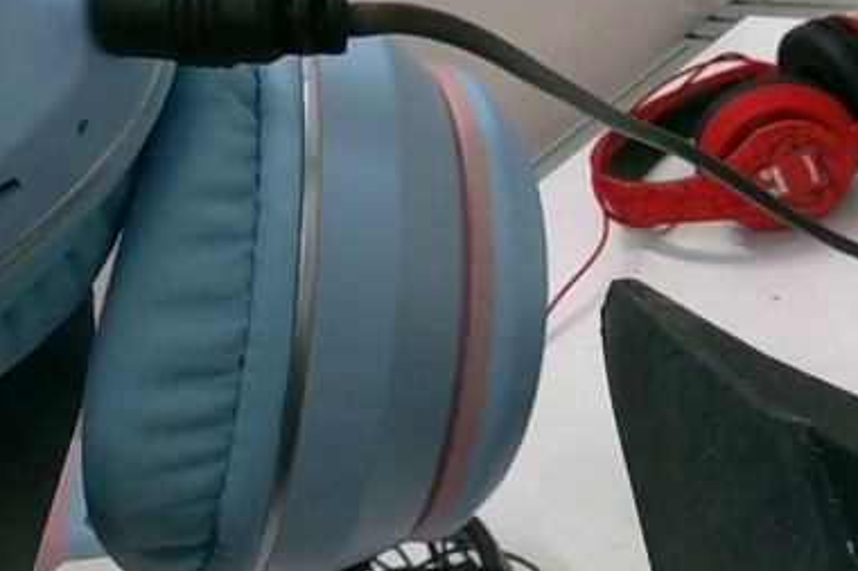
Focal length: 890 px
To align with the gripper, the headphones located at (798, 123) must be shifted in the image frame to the left.
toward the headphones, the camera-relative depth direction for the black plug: farther
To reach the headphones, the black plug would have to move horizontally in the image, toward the right.
